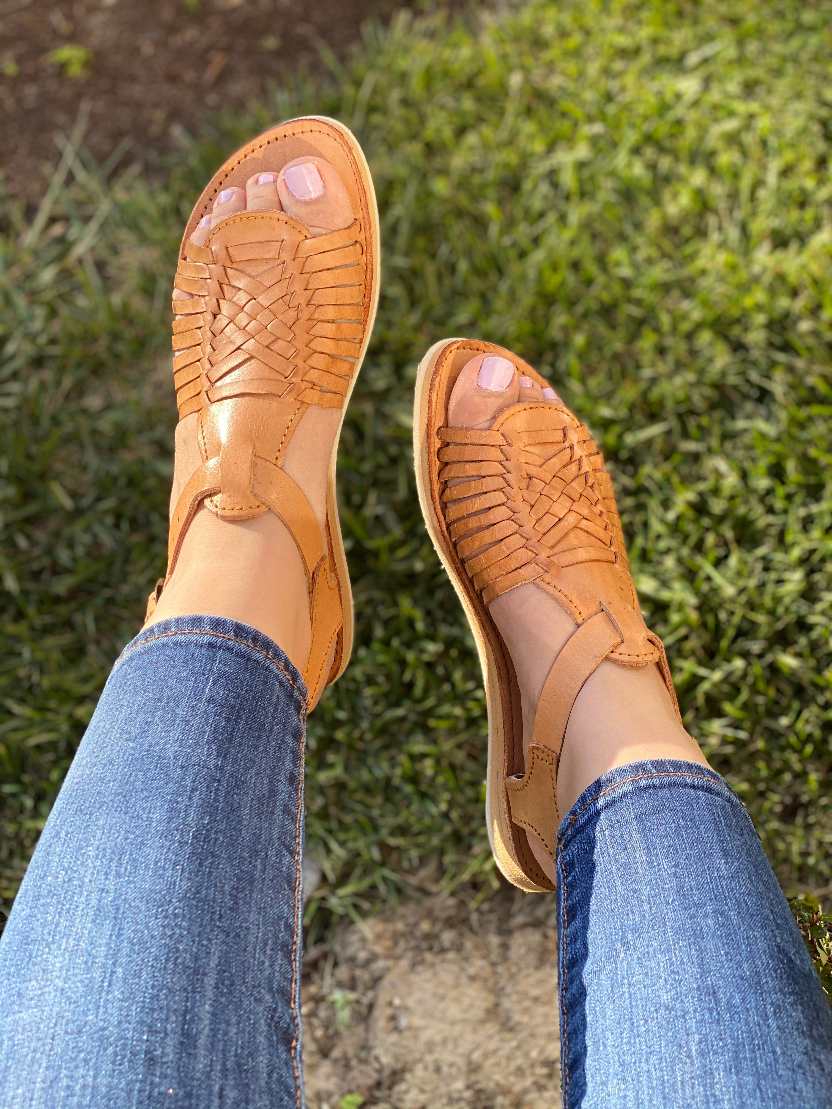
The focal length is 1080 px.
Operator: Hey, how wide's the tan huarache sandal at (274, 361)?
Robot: 7.7 cm
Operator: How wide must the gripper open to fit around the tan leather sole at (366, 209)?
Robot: 8.7 cm
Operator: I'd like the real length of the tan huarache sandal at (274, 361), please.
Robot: 24.8 cm
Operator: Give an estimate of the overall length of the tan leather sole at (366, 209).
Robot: 24.7 cm
